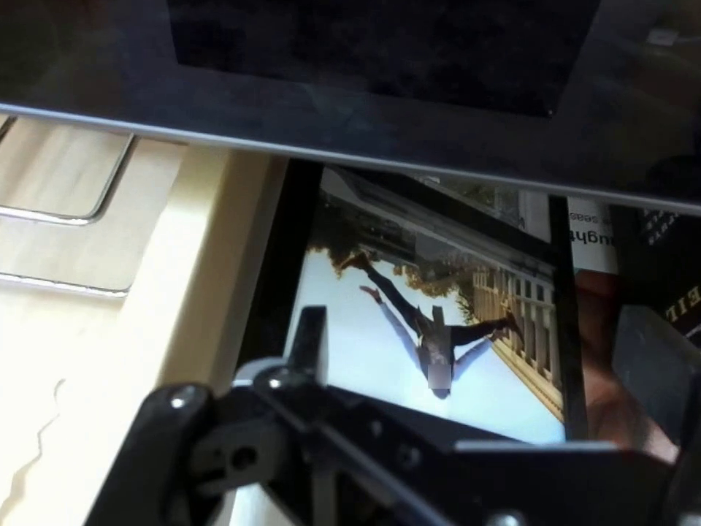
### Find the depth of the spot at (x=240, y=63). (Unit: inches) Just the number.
6.5

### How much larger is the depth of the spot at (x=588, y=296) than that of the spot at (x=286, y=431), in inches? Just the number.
11.8

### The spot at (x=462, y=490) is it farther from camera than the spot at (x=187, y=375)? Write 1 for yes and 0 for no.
0

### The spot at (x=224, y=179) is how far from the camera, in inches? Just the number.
7.7

